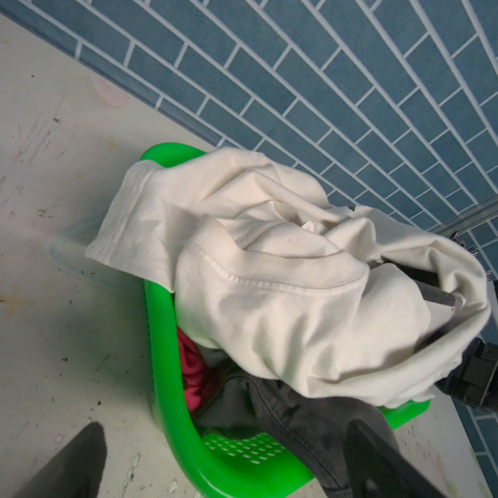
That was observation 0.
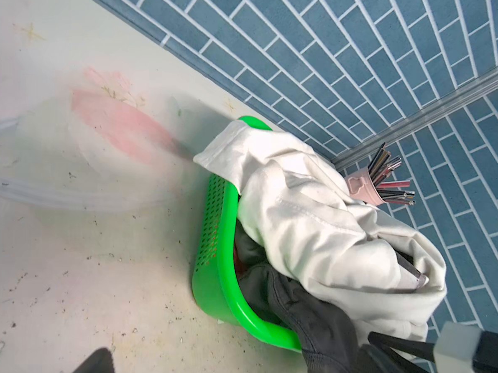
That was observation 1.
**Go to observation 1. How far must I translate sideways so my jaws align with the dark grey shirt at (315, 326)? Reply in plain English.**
Taken left-right from the claw, the dark grey shirt at (315, 326) is located 3 inches to the right.

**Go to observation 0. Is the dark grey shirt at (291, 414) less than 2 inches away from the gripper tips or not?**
No.

